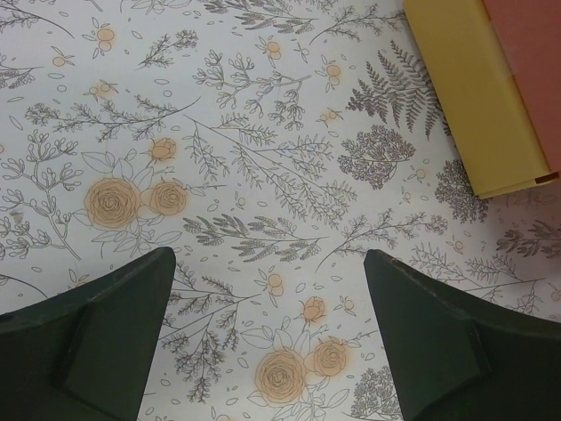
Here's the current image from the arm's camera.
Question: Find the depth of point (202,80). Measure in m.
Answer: Roughly 0.290 meters from the viewpoint.

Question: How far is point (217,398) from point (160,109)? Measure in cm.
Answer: Just about 22.6 centimeters.

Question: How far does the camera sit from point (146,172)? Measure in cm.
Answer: About 26.7 centimeters.

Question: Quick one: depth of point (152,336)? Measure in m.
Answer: It's about 0.124 meters away.

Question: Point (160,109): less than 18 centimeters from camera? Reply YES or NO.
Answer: NO

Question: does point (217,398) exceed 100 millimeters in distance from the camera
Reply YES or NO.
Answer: YES

